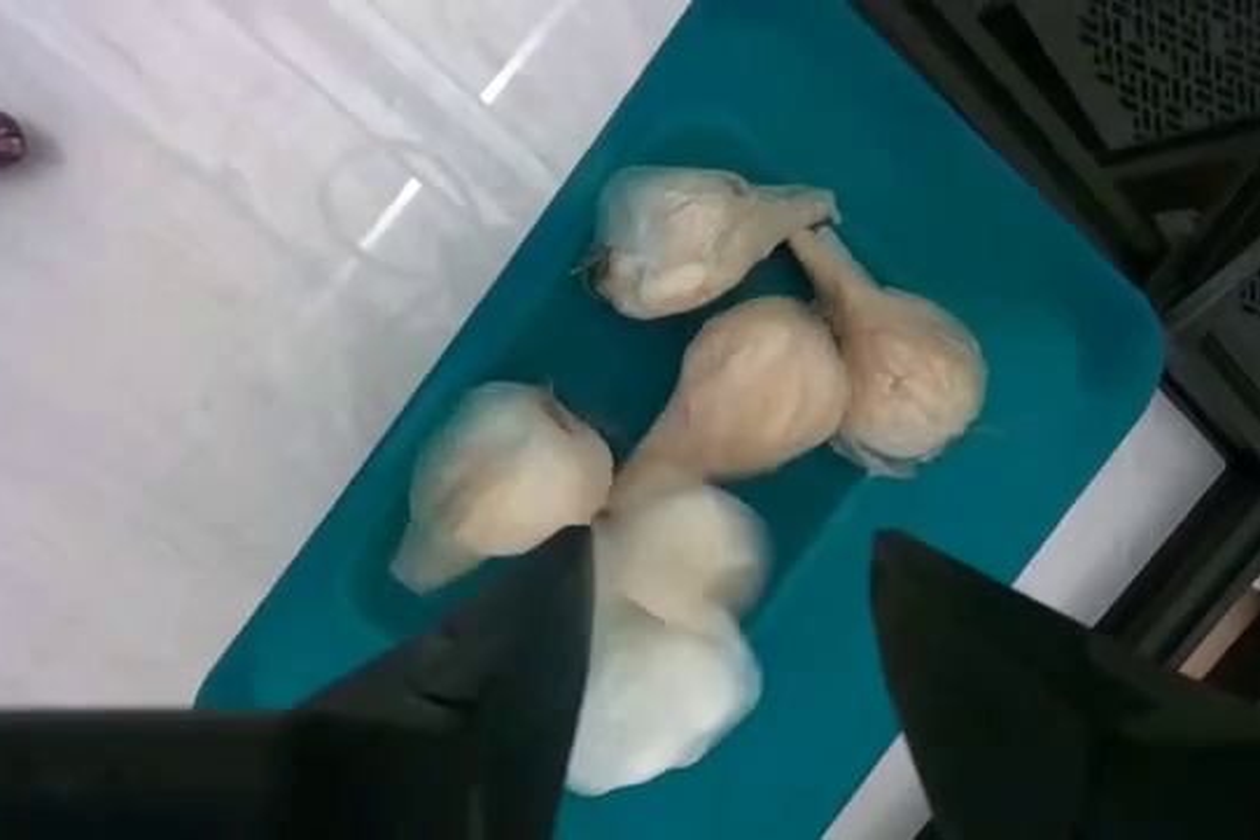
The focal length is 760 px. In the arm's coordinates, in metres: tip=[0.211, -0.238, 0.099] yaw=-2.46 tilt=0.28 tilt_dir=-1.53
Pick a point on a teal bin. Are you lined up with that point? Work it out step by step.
Teal bin: at (775, 96)
Going straight down, the gripper lands at: (661, 464)
Offset right in the image ~ 0.034 m
Offset up in the image ~ 0.091 m
Image right, in the arm's axes = (cos(yaw), sin(yaw)) = (cos(-2.46), sin(-2.46)) = (-0.777, -0.630)
Image up, in the arm's axes = (-sin(yaw), cos(yaw)) = (0.630, -0.777)
Move = offset right * image right + offset up * image up = 0.034 * (-0.777, -0.630) + 0.091 * (0.630, -0.777) = (0.031, -0.092) m
Goal = tip + move = (0.211, -0.238) + (0.031, -0.092) = (0.242, -0.330) m
Distance to move = sqrt(0.031**2 + (-0.092)**2) = 0.097 m
Lined up (within 0.02 m)? 0.097 >= 0.02, so no
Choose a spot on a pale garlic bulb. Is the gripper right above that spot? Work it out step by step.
Pale garlic bulb: at (754, 407)
Going straight down, the gripper lands at: (661, 464)
Offset right in the image ~ 0.018 m
Offset up in the image ~ 0.015 m
Image right, in the arm's axes = (cos(yaw), sin(yaw)) = (cos(-2.46), sin(-2.46)) = (-0.777, -0.630)
Image up, in the arm's axes = (-sin(yaw), cos(yaw)) = (0.630, -0.777)
Move = offset right * image right + offset up * image up = 0.018 * (-0.777, -0.630) + 0.015 * (0.630, -0.777) = (-0.005, -0.023) m
Goal = tip + move = (0.211, -0.238) + (-0.005, -0.023) = (0.206, -0.261) m
Distance to move = sqrt((-0.005)**2 + (-0.023)**2) = 0.024 m
Lined up (within 0.02 m)? 0.024 >= 0.02, so no
